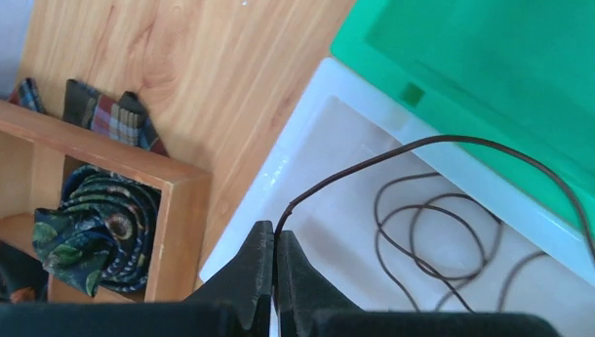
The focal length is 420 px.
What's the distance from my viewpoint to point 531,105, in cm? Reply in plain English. Maybe 19.2 cm.
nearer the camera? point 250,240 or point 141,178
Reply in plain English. Point 250,240 is closer.
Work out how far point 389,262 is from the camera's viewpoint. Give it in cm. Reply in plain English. Estimated at 23.3 cm.
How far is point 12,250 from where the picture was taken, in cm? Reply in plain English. Point 12,250 sits about 29.7 cm away.
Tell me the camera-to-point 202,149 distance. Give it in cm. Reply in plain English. It's 29.3 cm away.
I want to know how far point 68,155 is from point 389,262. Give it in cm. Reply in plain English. It comes to 21.7 cm.
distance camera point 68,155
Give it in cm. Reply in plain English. Somewhere near 27.5 cm.
